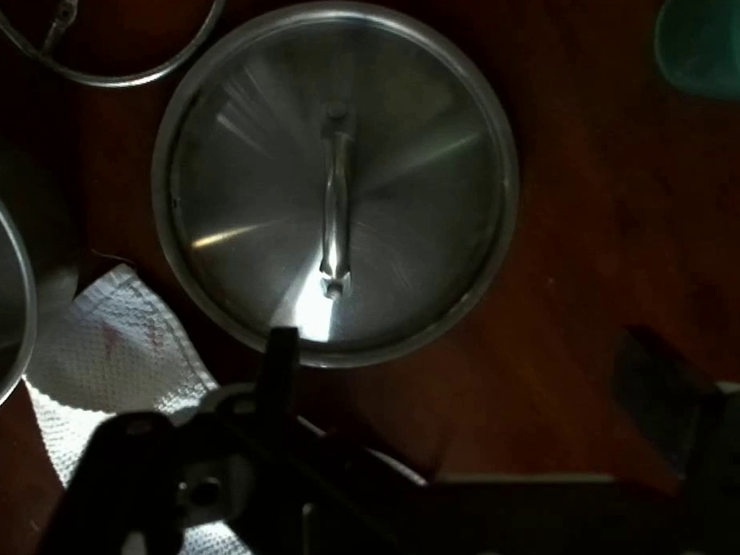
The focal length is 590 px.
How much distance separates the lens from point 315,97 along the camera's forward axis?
297mm

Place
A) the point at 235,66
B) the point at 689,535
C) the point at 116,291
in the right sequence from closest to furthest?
the point at 689,535 < the point at 235,66 < the point at 116,291

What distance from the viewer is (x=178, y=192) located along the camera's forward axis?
31.1 centimetres

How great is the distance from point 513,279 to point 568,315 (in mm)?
41

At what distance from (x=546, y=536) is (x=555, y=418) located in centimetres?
29.9

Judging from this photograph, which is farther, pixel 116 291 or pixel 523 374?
pixel 523 374

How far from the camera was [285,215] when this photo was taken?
317mm

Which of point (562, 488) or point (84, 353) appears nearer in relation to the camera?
point (562, 488)

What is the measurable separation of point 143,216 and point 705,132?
30.3 cm

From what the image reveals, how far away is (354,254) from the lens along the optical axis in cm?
32.5

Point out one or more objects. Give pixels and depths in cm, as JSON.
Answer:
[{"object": "white cloth", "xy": [113, 350], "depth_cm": 33.9}, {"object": "lid", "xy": [417, 206], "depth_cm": 31.7}]

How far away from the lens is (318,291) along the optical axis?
1.085ft

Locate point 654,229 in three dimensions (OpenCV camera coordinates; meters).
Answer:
(0.157, -0.026, 0.330)

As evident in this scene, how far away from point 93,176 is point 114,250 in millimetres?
42

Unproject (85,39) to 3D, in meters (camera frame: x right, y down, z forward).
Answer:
(-0.142, -0.118, 0.287)

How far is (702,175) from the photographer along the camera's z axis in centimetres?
32.1

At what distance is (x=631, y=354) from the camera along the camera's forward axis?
0.509ft

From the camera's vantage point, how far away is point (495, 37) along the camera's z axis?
296 mm
